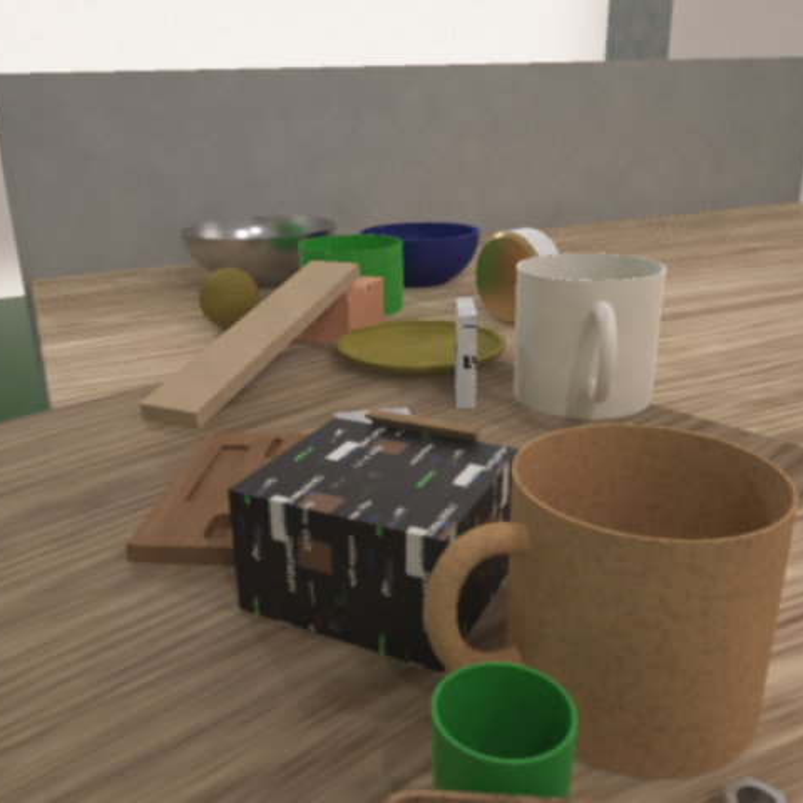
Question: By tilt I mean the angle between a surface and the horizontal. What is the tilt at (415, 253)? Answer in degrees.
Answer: 80

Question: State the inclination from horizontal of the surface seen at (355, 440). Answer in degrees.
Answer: 0

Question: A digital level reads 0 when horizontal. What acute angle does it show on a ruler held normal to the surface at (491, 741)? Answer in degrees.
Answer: 3

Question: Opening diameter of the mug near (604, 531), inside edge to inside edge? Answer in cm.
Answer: 8.3

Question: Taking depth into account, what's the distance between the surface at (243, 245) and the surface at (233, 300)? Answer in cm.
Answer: 15.1

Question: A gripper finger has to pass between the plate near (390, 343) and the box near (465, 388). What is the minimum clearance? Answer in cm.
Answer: 0.6

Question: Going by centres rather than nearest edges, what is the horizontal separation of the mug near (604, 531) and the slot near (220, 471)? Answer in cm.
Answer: 23.9

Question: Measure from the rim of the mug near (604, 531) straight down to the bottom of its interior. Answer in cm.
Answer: 7.7

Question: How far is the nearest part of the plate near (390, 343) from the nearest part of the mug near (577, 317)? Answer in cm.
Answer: 3.0

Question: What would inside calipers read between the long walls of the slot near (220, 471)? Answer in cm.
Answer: 1.8

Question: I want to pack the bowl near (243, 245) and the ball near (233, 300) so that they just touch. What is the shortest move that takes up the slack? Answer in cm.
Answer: 9.7

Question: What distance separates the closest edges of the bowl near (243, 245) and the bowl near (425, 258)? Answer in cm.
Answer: 2.9

